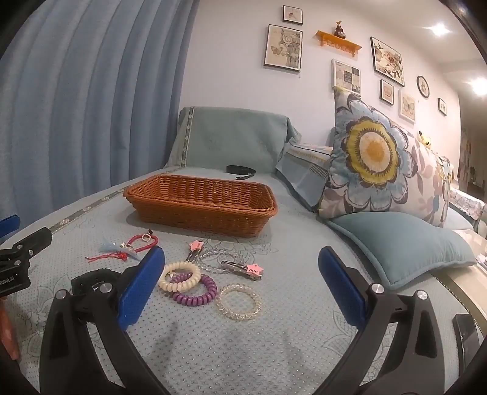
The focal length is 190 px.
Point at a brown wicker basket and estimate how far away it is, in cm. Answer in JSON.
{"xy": [237, 209], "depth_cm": 29.7}
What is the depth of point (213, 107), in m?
1.238
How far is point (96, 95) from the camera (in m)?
0.498
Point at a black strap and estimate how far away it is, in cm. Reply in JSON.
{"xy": [232, 169], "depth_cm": 114.2}
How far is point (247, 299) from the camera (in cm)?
19.2
